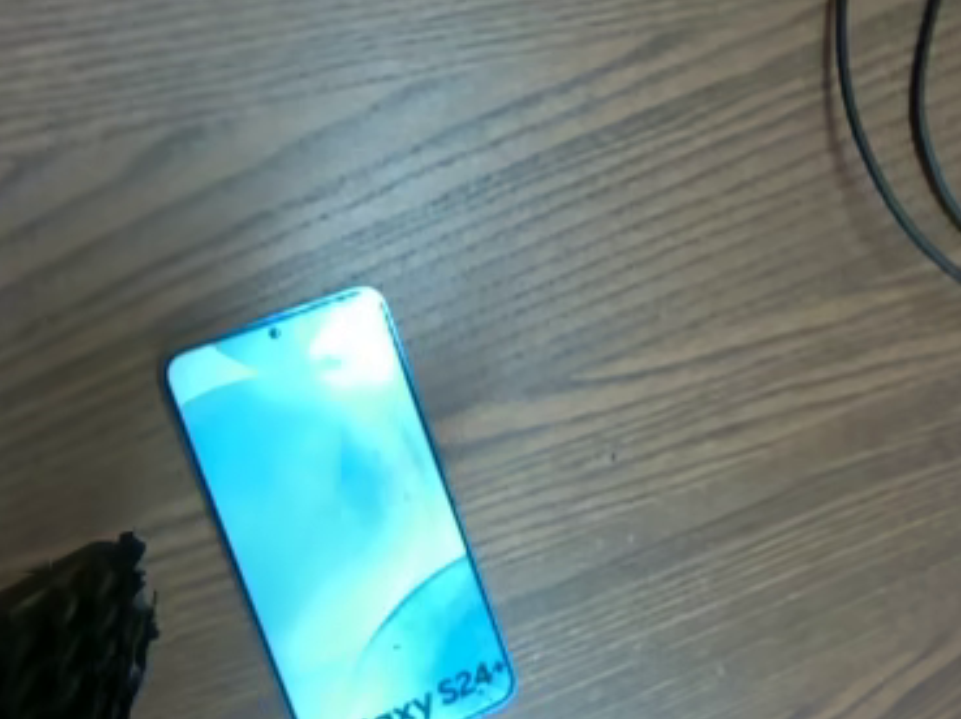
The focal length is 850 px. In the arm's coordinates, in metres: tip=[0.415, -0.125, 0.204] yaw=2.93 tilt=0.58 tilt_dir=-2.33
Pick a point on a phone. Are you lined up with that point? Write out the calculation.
Phone: pixel (298, 405)
Spot straight below the gripper: (357, 408)
Offset right in the picture ≈ -0.019 m
Offset up in the picture ≈ 0.002 m
Picture right, in the arm's axes = (cos(yaw), sin(yaw)) = (cos(2.93), sin(2.93)) = (-0.978, 0.210)
Picture up, in the arm's axes = (-sin(yaw), cos(yaw)) = (-0.210, -0.978)
Move = offset right * picture right + offset up * picture up = -0.019 * (-0.978, 0.210) + 0.002 * (-0.210, -0.978) = (0.018, -0.006) m
New position = tip + move = (0.415, -0.125) + (0.018, -0.006) = (0.433, -0.131) m
Distance to move = sqrt(0.018^2 + (-0.006)^2) = 0.019 m
Lined up (within 0.02 m)? 0.019 < 0.02, so yes
